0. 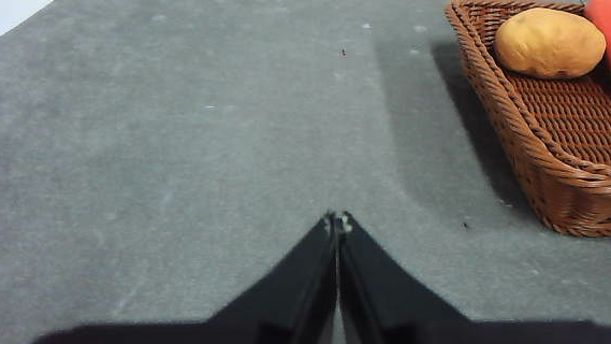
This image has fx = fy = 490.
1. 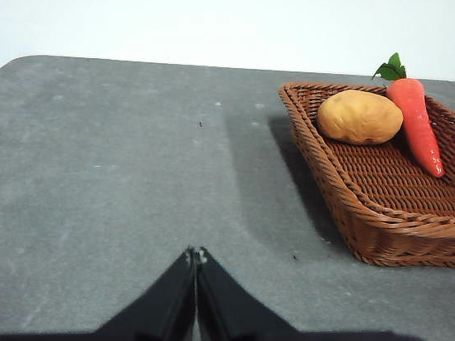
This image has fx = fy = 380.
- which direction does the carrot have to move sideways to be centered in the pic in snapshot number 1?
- left
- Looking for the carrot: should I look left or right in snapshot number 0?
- right
